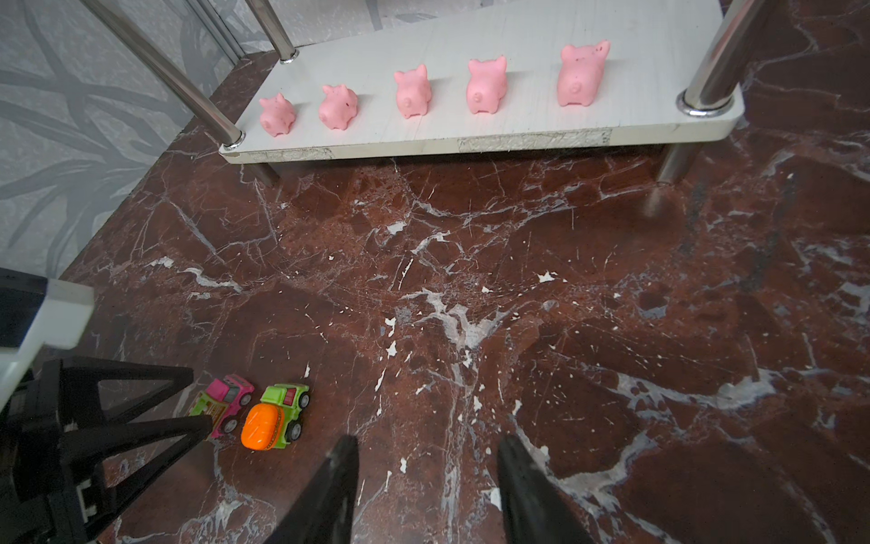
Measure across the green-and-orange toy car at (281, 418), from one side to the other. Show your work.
Physical size ~ 4.1 cm
Edge pixels: (250, 410), (300, 423)
Size in pixels = sqrt((300 - 250)**2 + (423 - 410)**2) = 52 px
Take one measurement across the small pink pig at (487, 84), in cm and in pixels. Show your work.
Physical size ~ 3.3 cm
Edge pixels: (467, 85), (506, 84)
Size in pixels = sqrt((506 - 467)**2 + (85 - 84)**2) = 39 px
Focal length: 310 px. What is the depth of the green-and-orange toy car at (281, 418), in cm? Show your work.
Depth = focal length * physical size / size in pixels = 310 * 4.1 / 52 = 24.4 cm
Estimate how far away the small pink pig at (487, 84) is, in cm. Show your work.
Depth = focal length * physical size / size in pixels = 310 * 3.3 / 39 = 26.2 cm
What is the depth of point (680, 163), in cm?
24.3
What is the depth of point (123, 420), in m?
0.25
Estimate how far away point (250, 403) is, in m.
0.28
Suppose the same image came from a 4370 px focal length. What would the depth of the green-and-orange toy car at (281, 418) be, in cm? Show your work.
Depth = focal length * physical size / size in pixels = 4370 * 4.1 / 52 = 344.6 cm
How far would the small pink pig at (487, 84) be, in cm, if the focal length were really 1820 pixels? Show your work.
Depth = focal length * physical size / size in pixels = 1820 * 3.3 / 39 = 154.0 cm
